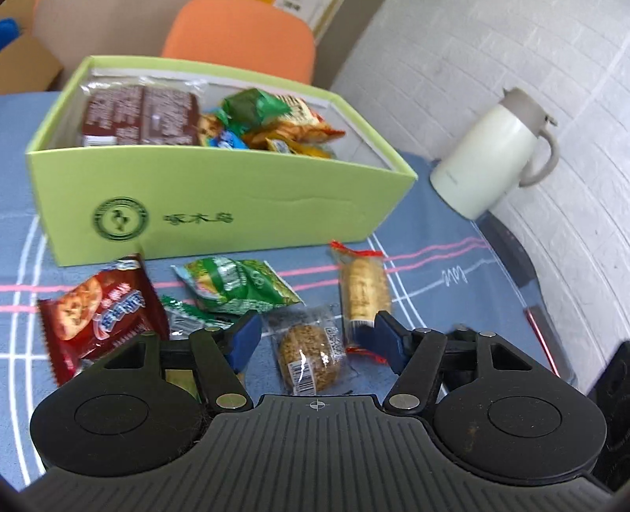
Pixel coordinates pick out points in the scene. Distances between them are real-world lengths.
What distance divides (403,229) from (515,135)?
0.279 meters

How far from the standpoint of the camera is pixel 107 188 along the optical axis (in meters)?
0.121

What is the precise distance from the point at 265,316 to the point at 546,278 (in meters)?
0.541

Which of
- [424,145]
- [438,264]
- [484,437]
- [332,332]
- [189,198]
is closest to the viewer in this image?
[484,437]

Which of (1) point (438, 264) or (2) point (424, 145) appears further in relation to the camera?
(2) point (424, 145)

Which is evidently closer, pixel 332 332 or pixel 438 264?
pixel 332 332

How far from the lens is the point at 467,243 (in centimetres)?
43.1

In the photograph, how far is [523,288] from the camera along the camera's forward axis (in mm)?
445

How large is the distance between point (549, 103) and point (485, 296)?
435 mm

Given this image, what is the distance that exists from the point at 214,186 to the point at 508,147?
47.2 cm

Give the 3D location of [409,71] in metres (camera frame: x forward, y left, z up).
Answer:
(0.711, -0.255, 0.503)

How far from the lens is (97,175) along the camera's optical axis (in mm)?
112

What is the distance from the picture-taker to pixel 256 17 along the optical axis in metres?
0.486

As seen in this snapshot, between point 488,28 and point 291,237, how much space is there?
2.393ft

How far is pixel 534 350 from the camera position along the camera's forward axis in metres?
0.336

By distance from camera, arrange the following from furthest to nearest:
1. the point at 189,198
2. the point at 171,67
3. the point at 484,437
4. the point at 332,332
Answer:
the point at 171,67, the point at 332,332, the point at 189,198, the point at 484,437

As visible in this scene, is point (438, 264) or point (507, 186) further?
point (507, 186)

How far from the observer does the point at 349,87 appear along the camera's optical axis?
0.934 metres

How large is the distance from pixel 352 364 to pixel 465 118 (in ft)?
2.081

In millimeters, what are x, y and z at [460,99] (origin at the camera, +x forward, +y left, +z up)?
(591, -339, 356)

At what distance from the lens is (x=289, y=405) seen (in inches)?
2.34

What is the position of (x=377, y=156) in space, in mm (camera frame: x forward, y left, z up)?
(277, -55, 89)

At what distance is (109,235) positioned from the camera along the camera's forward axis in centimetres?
14.4
